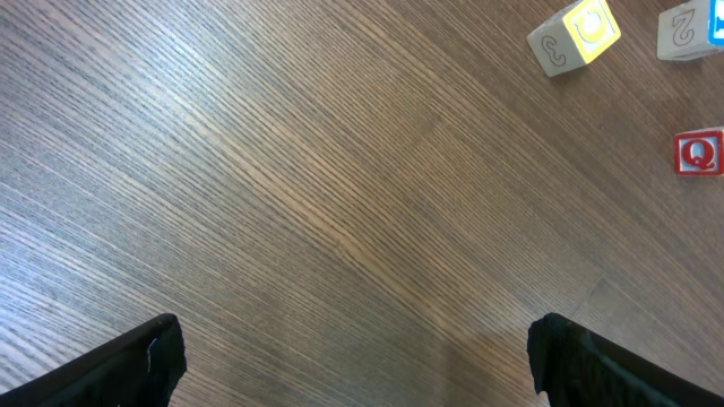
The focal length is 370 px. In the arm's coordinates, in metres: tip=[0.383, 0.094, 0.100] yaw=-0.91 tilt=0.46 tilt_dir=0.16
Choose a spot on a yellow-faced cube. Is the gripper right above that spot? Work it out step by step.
Yellow-faced cube: pixel (575, 36)
Going straight down, the gripper lands at: (315, 252)
Gap right in the image ~ 0.137 m
Gap up in the image ~ 0.121 m
Image right, in the arm's axes = (cos(yaw), sin(yaw)) = (cos(-0.91), sin(-0.91)) = (0.614, -0.790)
Image up, in the arm's axes = (-sin(yaw), cos(yaw)) = (0.790, 0.614)
Move = gap right * image right + gap up * image up = 0.137 * (0.614, -0.790) + 0.121 * (0.790, 0.614) = (0.180, -0.034) m
New position = tip + move = (0.383, 0.094) + (0.180, -0.034) = (0.563, 0.060) m
Length of the move = sqrt(0.180**2 + (-0.034)**2) = 0.183 m
Lined up (within 0.02 m)? 0.183 >= 0.02, so no
